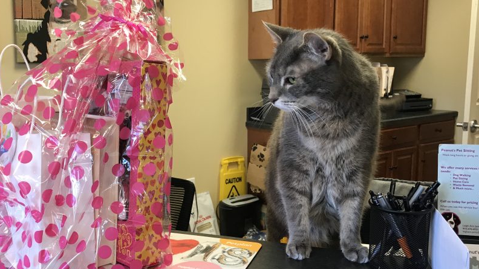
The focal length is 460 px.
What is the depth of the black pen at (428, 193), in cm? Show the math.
Edge pixels: (437, 181), (419, 209)
True span across the line of sight ≈ 6.1 cm
Span in the image = √((437 − 419)² + (209 − 181)²) = 33 px
Depth = focal length × true span / span in the image = 460 × 6.1 / 33 = 85.0 cm
